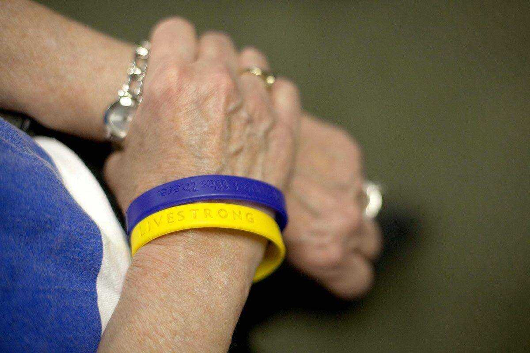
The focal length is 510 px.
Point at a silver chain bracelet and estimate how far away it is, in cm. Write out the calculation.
Position in the image: (128, 97)
Endpoints: (112, 140), (147, 41)
Apparent span = √((147 − 112)² + (140 − 41)²) = 105 px
Actual span ≈ 5.1 cm
Depth = focal length × actual span ÷ apparent span = 510 × 5.1 ÷ 105 = 24.8 cm
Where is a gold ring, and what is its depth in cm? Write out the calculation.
Position in the image: (262, 75)
Endpoints: (247, 68), (274, 81)
Apparent span = √((274 − 247)² + (81 − 68)²) = 30 px
Actual span ≈ 1.6 cm
Depth = focal length × actual span ÷ apparent span = 510 × 1.6 ÷ 30 = 27.2 cm
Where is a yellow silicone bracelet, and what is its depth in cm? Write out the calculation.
Position in the image: (214, 220)
Endpoints: (142, 219), (281, 236)
Apparent span = √((281 − 142)² + (236 − 219)²) = 140 px
Actual span ≈ 5.6 cm
Depth = focal length × actual span ÷ apparent span = 510 × 5.6 ÷ 140 = 20.4 cm
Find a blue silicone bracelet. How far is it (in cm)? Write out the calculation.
Position in the image: (206, 194)
Endpoints: (130, 205), (281, 192)
Apparent span = √((281 − 130)² + (205 − 192)²) = 152 px
Actual span ≈ 6.2 cm
Depth = focal length × actual span ÷ apparent span = 510 × 6.2 ÷ 152 = 20.8 cm
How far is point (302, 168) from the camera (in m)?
0.31
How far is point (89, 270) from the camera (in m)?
0.19
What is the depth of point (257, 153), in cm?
24.4
